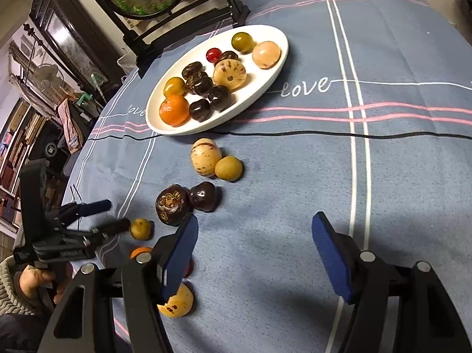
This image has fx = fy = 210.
> To push the yellow-green round fruit at 229,166 away from the small yellow fruit at 141,228, should I put my hand on the right or left side of the yellow-green round fruit at 229,166, as seen from the camera?
Left
> If the yellow-green round fruit at 229,166 should be pushed away from the small yellow fruit at 141,228, do the fingers go on its right or left side in the camera image?
Left
> Counting pixel rows from the top of the image, which of the yellow-green round fruit at 229,166 or the small yellow fruit at 141,228 has the lower row index?
The yellow-green round fruit
> Tearing strips off a print of this image starting at its bottom, which of the yellow-green round fruit at 229,166 or the small yellow fruit at 141,228 is torn away first?
The small yellow fruit
